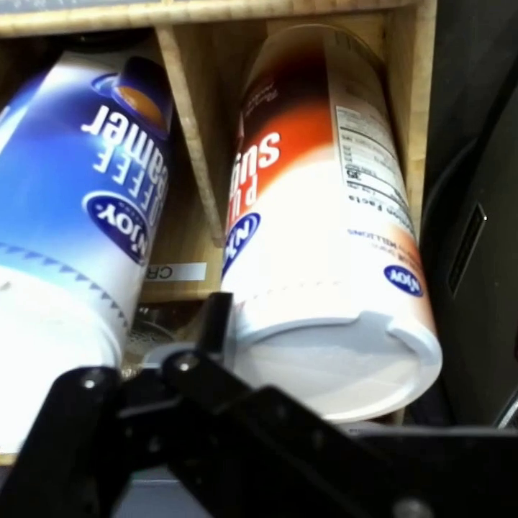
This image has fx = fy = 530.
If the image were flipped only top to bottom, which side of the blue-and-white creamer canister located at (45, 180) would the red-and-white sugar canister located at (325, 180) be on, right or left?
right

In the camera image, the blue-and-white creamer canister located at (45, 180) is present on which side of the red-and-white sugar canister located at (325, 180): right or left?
left

